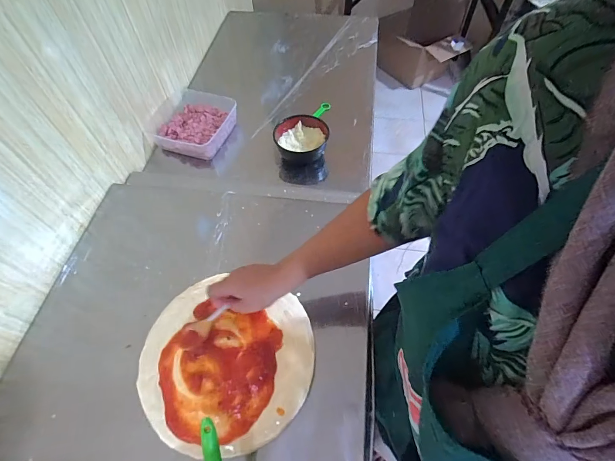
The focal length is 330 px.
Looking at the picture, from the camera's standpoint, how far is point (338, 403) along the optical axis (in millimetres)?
735

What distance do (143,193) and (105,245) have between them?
0.485 ft

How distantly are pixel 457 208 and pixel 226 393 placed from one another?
45.7cm

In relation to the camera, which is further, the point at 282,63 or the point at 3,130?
the point at 282,63

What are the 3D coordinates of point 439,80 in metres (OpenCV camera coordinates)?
(0.863, -0.986, 2.147)

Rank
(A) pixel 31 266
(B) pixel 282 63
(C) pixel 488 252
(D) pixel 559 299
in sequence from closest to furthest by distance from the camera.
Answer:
(D) pixel 559 299 → (C) pixel 488 252 → (A) pixel 31 266 → (B) pixel 282 63

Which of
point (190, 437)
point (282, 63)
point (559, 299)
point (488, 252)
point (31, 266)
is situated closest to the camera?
point (559, 299)

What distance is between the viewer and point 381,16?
2.107 m

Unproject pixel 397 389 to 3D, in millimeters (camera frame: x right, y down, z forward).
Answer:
(125, 222, 472)

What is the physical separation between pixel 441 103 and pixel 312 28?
1.195 metres

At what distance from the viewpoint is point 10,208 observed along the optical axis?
0.546 metres

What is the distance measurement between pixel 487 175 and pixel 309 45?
119.4 cm

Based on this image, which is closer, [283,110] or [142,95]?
[142,95]

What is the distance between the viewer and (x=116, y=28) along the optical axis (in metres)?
0.739

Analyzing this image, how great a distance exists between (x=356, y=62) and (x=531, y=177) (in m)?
1.107

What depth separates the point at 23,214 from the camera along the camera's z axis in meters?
0.570

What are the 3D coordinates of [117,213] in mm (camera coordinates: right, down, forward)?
(-442, -41, 775)

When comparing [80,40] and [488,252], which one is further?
[80,40]

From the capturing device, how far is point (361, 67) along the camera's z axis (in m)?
1.131

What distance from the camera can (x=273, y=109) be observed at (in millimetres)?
1013

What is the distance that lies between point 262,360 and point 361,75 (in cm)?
96.3

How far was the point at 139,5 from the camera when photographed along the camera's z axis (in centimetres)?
82.4

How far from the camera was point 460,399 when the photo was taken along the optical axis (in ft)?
0.697
